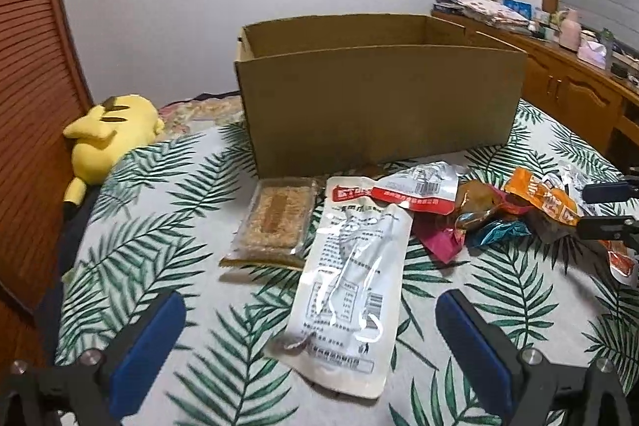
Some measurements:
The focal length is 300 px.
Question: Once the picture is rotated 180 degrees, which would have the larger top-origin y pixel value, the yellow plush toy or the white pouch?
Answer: The yellow plush toy

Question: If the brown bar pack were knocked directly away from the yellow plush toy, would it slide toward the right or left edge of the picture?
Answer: Right

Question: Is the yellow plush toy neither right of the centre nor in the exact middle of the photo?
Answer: Yes

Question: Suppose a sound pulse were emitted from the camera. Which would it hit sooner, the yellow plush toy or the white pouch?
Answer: The white pouch

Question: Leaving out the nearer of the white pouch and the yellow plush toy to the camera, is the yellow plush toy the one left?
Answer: Yes

